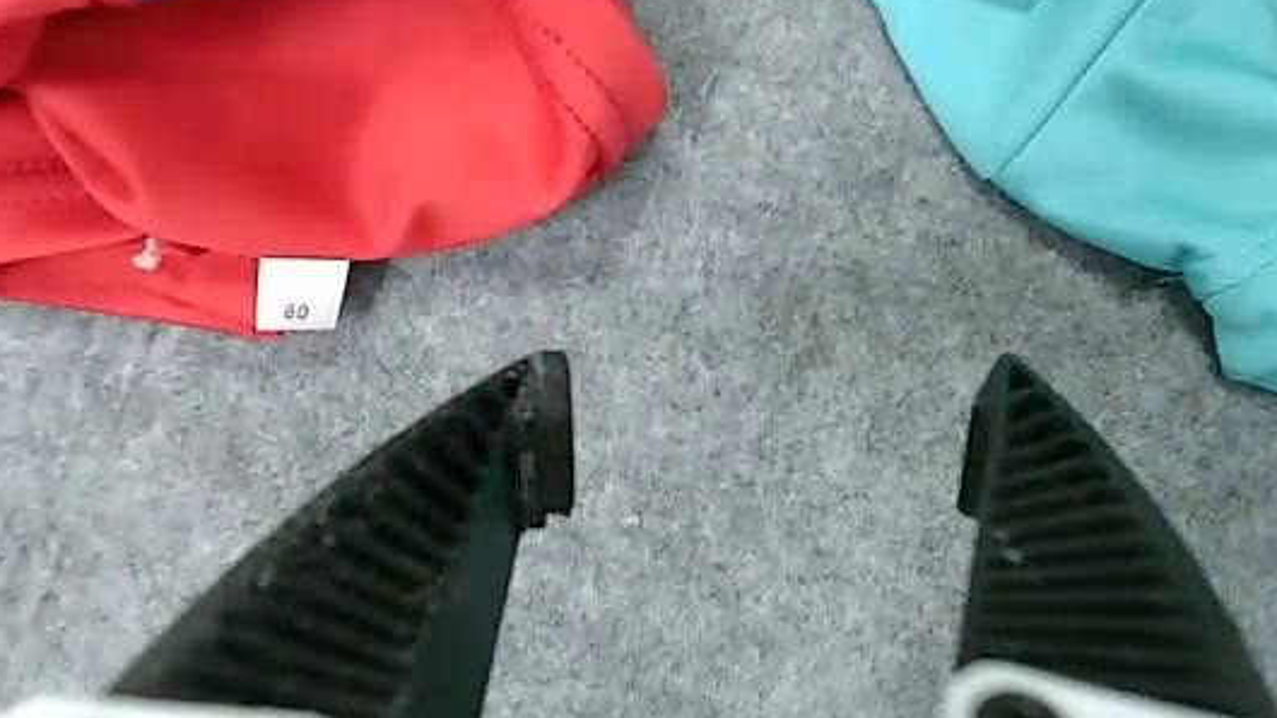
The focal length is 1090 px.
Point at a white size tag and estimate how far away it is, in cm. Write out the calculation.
Position in the image: (297, 295)
Endpoints: (256, 295), (343, 295)
Apparent size = 343 - 256 = 87 px
Real size: about 1.5 cm
Distance = focal length * real size / apparent size = 1090 * 1.5 / 87 = 18.8 cm
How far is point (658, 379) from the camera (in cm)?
21.9
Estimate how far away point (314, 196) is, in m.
0.193
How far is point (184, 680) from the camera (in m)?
0.080
